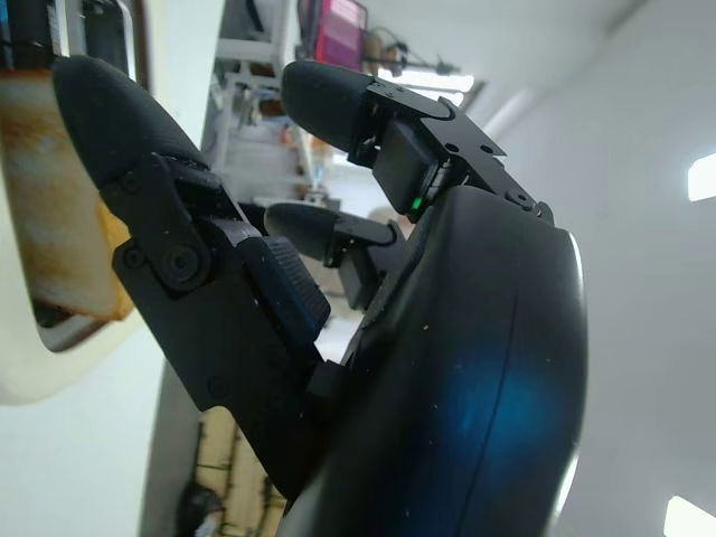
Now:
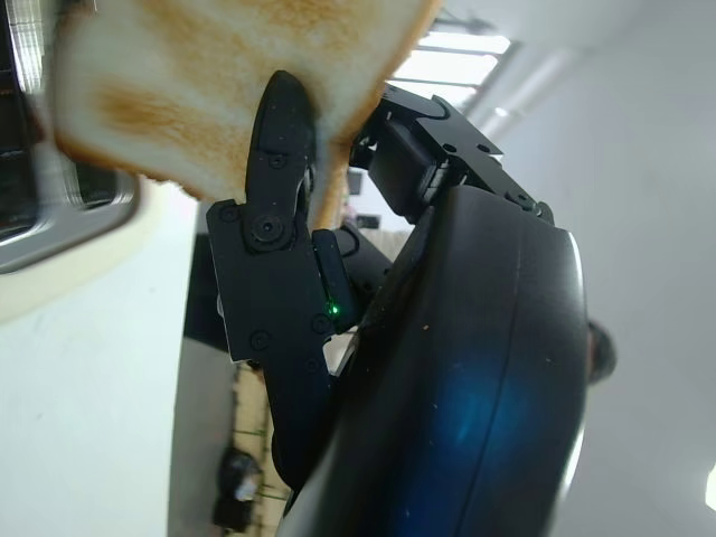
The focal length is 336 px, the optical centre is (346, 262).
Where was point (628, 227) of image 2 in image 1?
[586, 255]
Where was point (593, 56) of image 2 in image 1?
[551, 97]
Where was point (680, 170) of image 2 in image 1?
[632, 203]
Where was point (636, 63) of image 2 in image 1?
[590, 105]
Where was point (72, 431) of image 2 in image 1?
[58, 467]
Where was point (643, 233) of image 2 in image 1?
[600, 260]
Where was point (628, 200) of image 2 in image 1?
[585, 230]
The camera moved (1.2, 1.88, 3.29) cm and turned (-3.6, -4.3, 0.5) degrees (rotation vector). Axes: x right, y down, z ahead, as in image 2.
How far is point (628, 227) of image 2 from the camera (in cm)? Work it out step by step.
In image 1: (586, 255)
Lens distortion: small
With the camera's turn undone = (586, 255) rotated by (3.6, 4.3, -0.5) degrees = (627, 230)
Disparity in y = 230 - 227 = 3 px, too small to triangulate
Estimated depth ≈ 220.6 cm
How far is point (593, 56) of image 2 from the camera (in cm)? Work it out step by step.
In image 1: (551, 97)
Lens distortion: small
With the camera's turn undone = (551, 97) rotated by (3.6, 4.3, -0.5) degrees = (594, 58)
Disparity in y = 58 - 56 = 2 px, too small to triangulate
Estimated depth ≈ 256.2 cm
